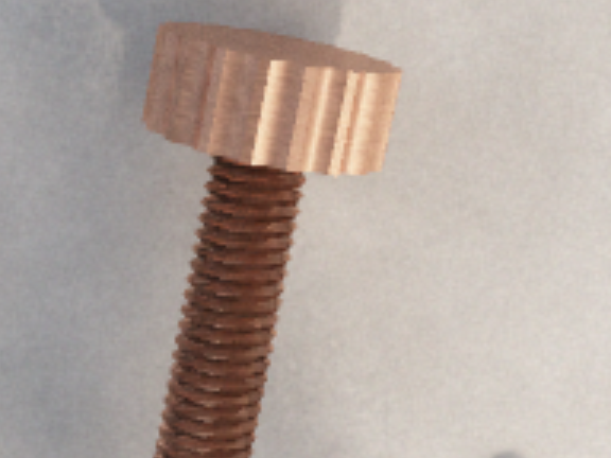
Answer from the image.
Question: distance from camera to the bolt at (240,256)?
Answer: Approx. 9.9 in

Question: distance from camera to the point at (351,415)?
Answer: Approx. 11.5 in

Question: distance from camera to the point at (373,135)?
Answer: Approx. 9.4 in

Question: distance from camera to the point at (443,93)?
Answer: Approx. 10.8 in

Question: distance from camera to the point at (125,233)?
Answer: Approx. 11.0 in

